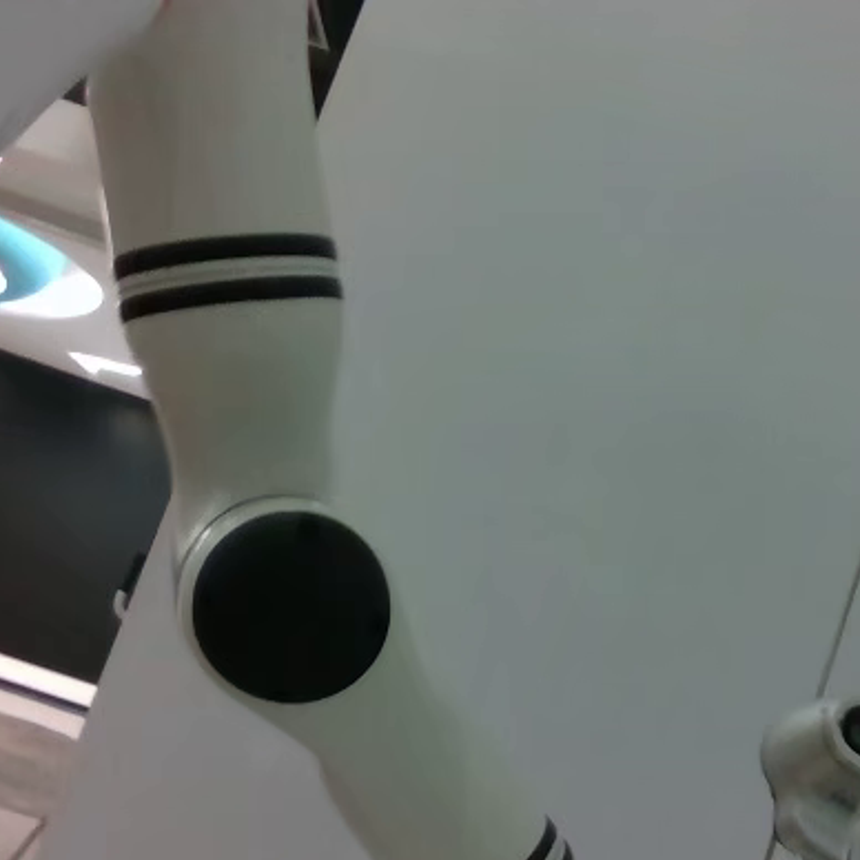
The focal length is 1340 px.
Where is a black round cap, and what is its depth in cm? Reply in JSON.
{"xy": [289, 590], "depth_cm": 39.0}
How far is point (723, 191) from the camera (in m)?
0.737
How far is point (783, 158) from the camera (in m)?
0.742
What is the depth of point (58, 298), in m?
3.198
